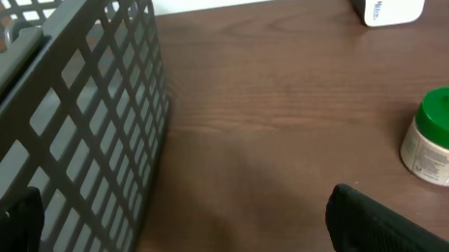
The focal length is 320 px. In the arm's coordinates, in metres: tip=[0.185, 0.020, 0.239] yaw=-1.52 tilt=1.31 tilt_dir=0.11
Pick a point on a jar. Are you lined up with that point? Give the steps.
Jar: at (447, 142)
Going straight down, the gripper lands: below the picture
Error right in the picture ≈ 0.211 m
Error up in the picture ≈ 0.133 m
Picture right, in the arm's axes = (cos(yaw), sin(yaw)) = (cos(-1.52), sin(-1.52)) = (0.051, -0.999)
Picture up, in the arm's axes = (-sin(yaw), cos(yaw)) = (0.999, 0.051)
Move = error right × picture right + error up × picture up = 0.211 × (0.051, -0.999) + 0.133 × (0.999, 0.051) = (0.144, -0.204) m
New position = tip + move = (0.185, 0.020) + (0.144, -0.204) = (0.329, -0.184) m
Length of the move = √(0.144² + (-0.204)²) = 0.250 m
Lined up (within 0.02 m)? 0.250 ≥ 0.02, so no
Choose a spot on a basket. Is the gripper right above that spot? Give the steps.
Basket: at (19, 88)
Going straight down, the gripper lands: below the picture
Error right in the picture ≈ -0.062 m
Error up in the picture ≈ 0.044 m
Picture right, in the arm's axes = (cos(yaw), sin(yaw)) = (cos(-1.52), sin(-1.52)) = (0.051, -0.999)
Picture up, in the arm's axes = (-sin(yaw), cos(yaw)) = (0.999, 0.051)
Move = error right × picture right + error up × picture up = -0.062 × (0.051, -0.999) + 0.044 × (0.999, 0.051) = (0.041, 0.064) m
New position = tip + move = (0.185, 0.020) + (0.041, 0.064) = (0.226, 0.084) m
Length of the move = √(0.041² + 0.064²) = 0.076 m
Lined up (within 0.02 m)? 0.076 ≥ 0.02, so no
